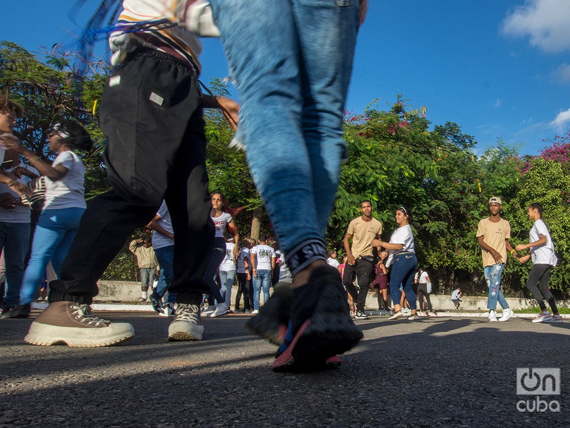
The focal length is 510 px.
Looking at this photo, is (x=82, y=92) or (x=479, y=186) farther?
(x=479, y=186)

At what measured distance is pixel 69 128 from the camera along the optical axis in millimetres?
4886

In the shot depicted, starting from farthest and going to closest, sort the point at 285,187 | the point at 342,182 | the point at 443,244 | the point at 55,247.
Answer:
1. the point at 443,244
2. the point at 342,182
3. the point at 55,247
4. the point at 285,187

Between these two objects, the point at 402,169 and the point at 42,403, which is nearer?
the point at 42,403

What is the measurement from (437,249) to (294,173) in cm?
2040

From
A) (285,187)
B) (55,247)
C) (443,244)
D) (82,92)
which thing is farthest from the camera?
(443,244)

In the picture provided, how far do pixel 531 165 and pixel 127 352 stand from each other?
84.2ft

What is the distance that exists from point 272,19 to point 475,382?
47.2 inches

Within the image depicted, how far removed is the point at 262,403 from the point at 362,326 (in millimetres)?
3830

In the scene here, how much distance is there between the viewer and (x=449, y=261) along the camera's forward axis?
68.2 ft

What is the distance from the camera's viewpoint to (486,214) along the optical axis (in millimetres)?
21898

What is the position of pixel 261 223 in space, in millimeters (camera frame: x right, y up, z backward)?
(-857, -362, -18539)

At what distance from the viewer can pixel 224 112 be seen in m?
2.69

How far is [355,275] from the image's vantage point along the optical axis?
10749 mm

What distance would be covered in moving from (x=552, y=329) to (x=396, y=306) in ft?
12.8

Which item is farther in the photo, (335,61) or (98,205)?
(98,205)

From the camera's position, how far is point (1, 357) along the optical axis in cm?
179

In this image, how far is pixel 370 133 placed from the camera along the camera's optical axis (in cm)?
1941

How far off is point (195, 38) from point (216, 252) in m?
4.86

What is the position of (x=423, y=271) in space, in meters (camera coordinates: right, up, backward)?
(4.50, -1.85, -16.56)

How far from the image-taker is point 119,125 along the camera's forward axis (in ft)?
7.60

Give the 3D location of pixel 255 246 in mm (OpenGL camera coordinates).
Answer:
(-742, -795, -12673)

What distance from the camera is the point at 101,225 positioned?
2.26 m
